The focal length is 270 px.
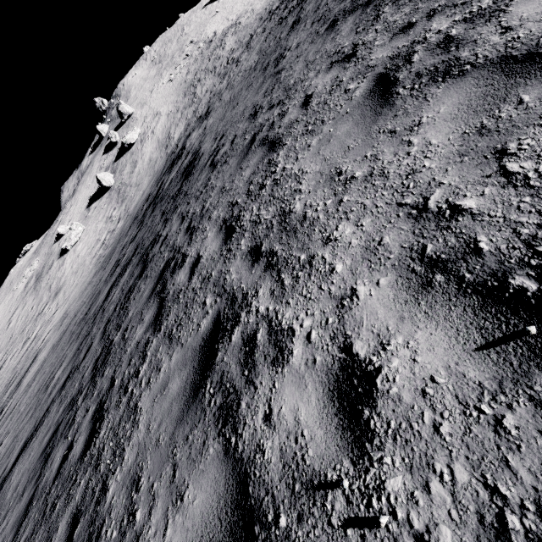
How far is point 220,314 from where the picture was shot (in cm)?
352

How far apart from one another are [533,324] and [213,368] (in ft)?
8.73

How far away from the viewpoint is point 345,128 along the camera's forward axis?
3771 millimetres

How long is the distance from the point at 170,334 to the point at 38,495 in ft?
12.9

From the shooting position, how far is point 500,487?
1.15 metres

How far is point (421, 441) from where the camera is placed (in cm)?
141

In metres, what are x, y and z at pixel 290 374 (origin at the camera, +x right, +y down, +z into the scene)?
(0.16, 0.85, 2.22)

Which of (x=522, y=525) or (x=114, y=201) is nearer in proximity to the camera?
(x=522, y=525)

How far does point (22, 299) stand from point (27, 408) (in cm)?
3397

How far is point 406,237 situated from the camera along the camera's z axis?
2131 mm

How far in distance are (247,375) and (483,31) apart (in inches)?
166

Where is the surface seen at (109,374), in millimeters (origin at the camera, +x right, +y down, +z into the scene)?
(-3286, 2113, 5520)

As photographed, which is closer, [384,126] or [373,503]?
[373,503]

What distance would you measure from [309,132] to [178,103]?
128 ft

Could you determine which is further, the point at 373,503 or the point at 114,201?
the point at 114,201

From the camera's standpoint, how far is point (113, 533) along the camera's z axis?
107 inches

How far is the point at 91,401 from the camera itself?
216 inches

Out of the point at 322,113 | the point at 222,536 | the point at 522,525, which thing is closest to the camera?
the point at 522,525

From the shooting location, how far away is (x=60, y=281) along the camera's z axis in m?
31.6

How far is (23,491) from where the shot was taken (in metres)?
5.56

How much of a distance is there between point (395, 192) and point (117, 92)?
278 ft

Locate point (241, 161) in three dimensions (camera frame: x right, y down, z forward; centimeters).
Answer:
(-74, -277, 684)

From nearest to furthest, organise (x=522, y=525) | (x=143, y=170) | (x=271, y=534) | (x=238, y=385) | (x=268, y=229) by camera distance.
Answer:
(x=522, y=525), (x=271, y=534), (x=238, y=385), (x=268, y=229), (x=143, y=170)
